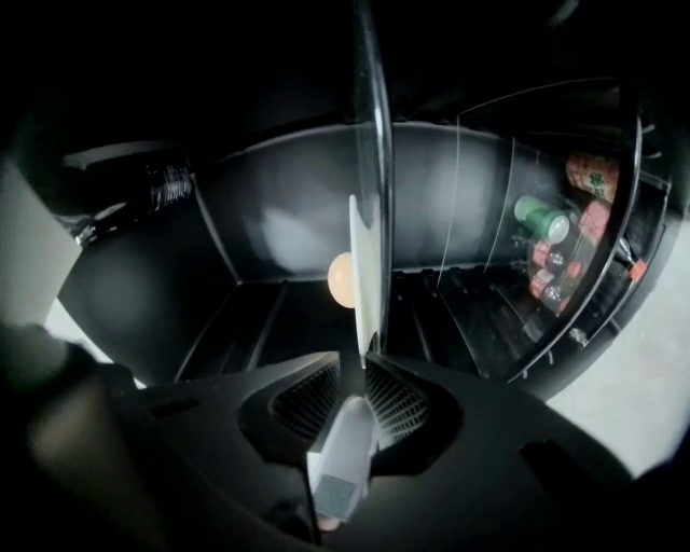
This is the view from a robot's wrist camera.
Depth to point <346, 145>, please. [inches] Its depth is about 8.5in.
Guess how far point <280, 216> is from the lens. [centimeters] The camera is 28.4cm from point <280, 216>.
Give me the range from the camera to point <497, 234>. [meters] Point <497, 234> sits about 0.287m away.
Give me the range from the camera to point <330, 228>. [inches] Looks like 11.6in.
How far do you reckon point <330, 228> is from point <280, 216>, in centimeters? 9.6cm
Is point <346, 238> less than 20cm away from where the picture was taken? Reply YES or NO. NO
